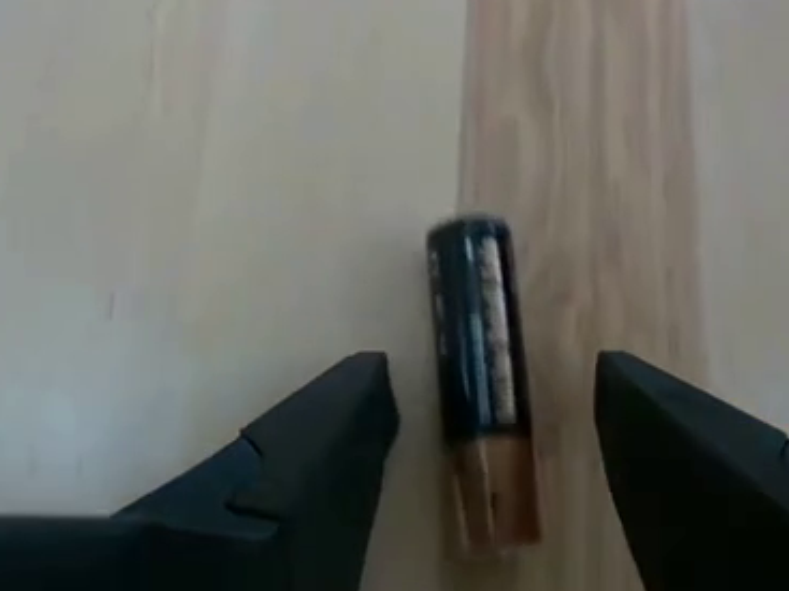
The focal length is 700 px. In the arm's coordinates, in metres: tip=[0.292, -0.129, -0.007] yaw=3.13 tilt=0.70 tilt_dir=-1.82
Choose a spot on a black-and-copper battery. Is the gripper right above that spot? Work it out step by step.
Black-and-copper battery: at (482, 390)
Where the gripper would land: (490, 387)
Error right in the picture ~ -0.004 m
Error up in the picture ~ -0.002 m
Picture right, in the arm's axes = (cos(yaw), sin(yaw)) = (cos(3.13), sin(3.13)) = (-1.000, 0.012)
Picture up, in the arm's axes = (-sin(yaw), cos(yaw)) = (-0.012, -1.000)
Move = error right * picture right + error up * picture up = -0.004 * (-1.000, 0.012) + (-0.002) * (-0.012, -1.000) = (0.004, 0.002) m
New position = tip + move = (0.292, -0.129) + (0.004, 0.002) = (0.296, -0.127) m
Distance to move = sqrt(0.004**2 + 0.002**2) = 0.004 m
Lined up (within 0.02 m)? 0.004 < 0.02, so yes
